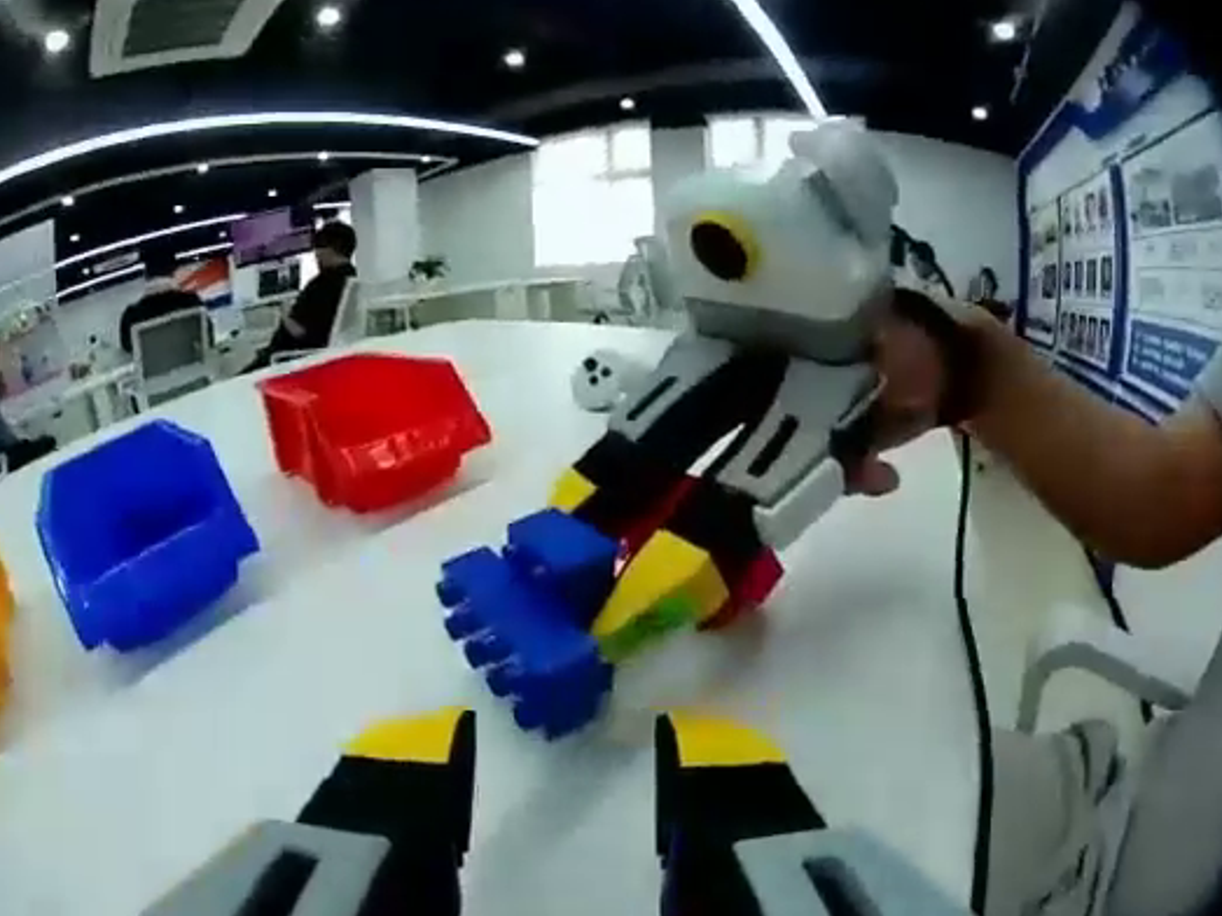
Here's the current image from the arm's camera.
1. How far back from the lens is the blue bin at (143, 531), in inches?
10 inches.
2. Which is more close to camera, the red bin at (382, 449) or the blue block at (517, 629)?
The nearer one is the blue block.
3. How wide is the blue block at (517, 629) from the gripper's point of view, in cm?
It measures about 3 centimetres.
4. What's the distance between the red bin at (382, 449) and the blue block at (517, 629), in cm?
Around 19 centimetres, point to point.
